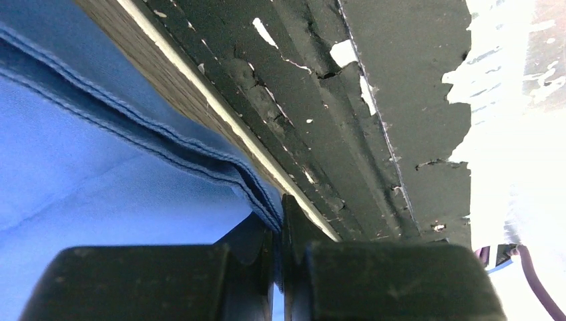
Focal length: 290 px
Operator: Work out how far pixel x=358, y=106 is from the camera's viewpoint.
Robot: I'd say 14.1 centimetres.
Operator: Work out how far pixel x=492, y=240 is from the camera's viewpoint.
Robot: I'd say 27.2 centimetres.
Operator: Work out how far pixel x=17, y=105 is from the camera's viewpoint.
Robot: I'd say 11.0 centimetres.
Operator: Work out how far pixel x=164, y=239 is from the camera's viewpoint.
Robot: I'd say 18.1 centimetres.
